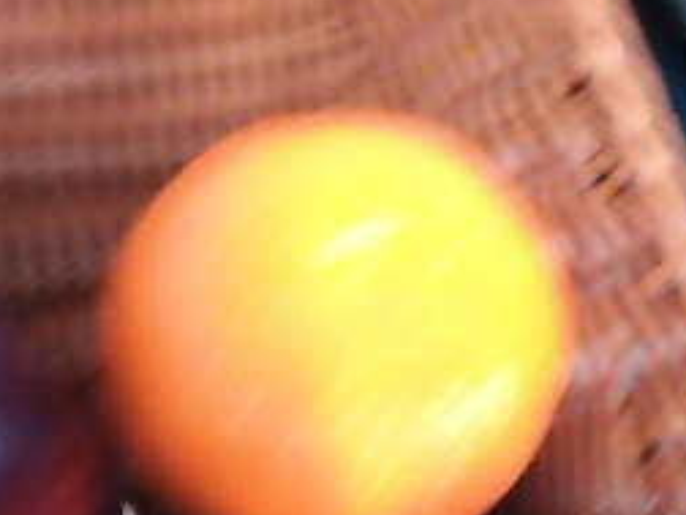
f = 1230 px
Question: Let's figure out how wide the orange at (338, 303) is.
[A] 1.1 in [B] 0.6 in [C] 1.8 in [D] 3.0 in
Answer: D

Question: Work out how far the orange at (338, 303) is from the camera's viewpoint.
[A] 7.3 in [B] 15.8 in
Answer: A

